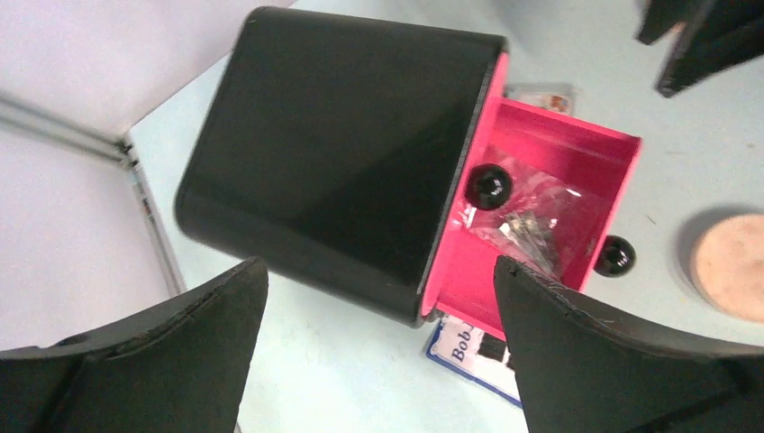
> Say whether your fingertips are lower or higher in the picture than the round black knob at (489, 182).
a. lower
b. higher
a
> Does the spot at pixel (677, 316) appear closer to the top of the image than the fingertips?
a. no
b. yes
a
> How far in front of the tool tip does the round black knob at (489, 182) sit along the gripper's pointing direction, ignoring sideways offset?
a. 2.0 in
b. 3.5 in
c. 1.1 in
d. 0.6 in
b
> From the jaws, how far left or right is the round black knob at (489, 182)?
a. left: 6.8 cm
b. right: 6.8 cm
b
